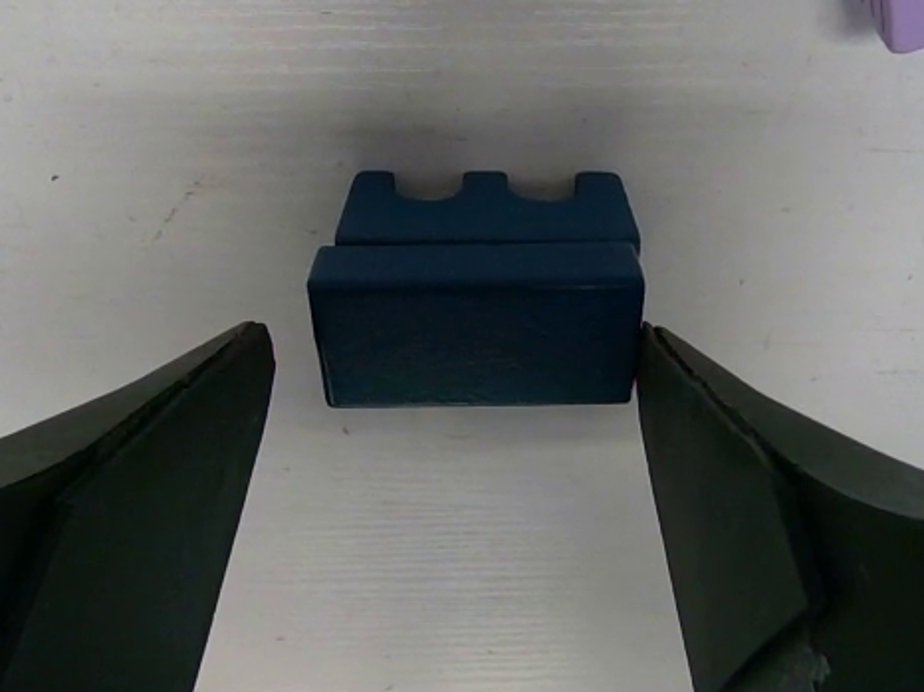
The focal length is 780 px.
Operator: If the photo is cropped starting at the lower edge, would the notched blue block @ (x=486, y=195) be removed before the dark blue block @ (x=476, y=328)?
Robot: no
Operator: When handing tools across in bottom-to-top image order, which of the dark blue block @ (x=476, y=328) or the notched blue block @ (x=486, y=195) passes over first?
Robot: the dark blue block
